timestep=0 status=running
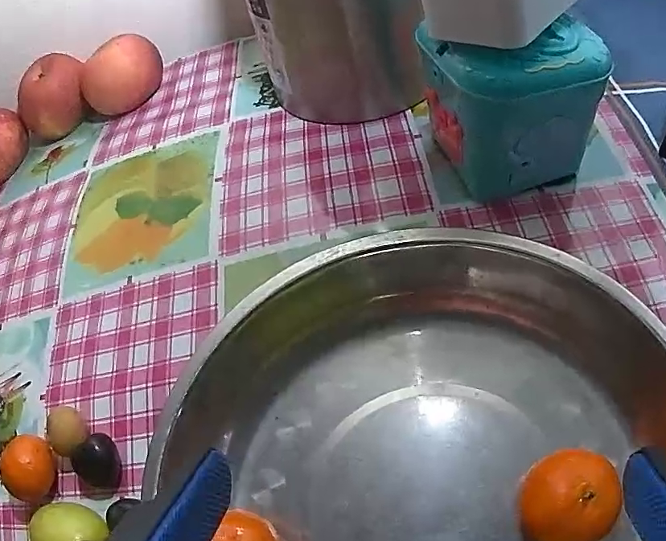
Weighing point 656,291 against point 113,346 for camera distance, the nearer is point 656,291.
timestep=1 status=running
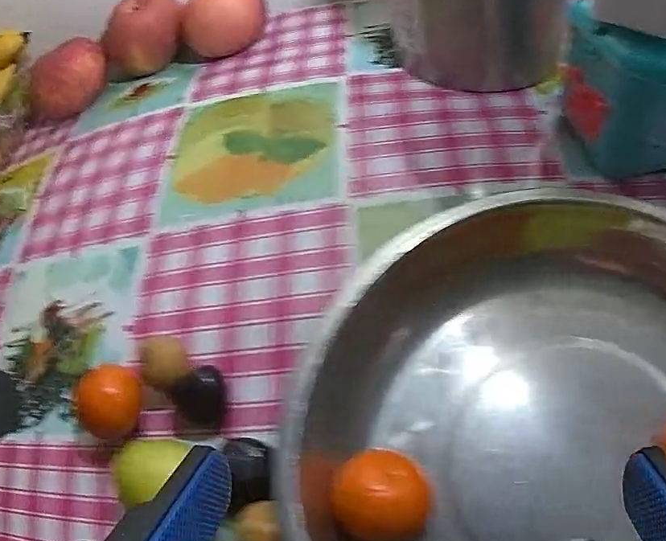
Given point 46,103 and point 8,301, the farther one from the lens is point 46,103.
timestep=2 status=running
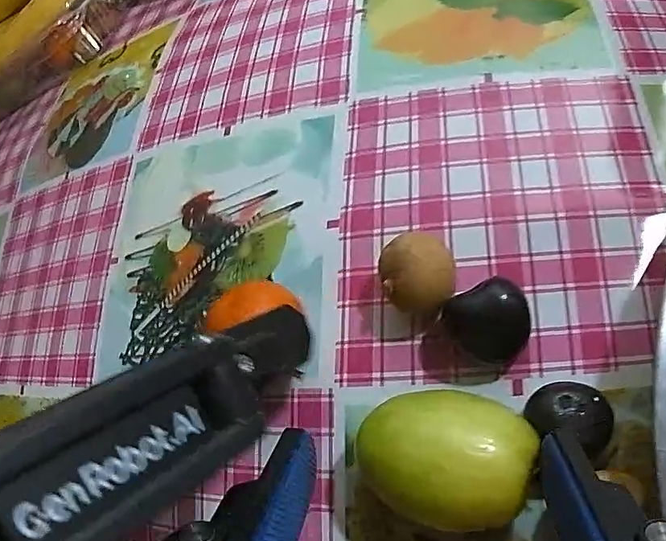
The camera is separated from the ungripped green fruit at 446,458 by 4.5in.
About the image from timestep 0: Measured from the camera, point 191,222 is 11.8in away.
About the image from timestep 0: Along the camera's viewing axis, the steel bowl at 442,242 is 8.4in out.
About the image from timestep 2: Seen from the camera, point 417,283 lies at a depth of 5.9in.
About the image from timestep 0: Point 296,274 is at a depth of 8.6in.
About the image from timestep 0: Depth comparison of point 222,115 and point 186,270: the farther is point 222,115.
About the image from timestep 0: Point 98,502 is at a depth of 8.6in.
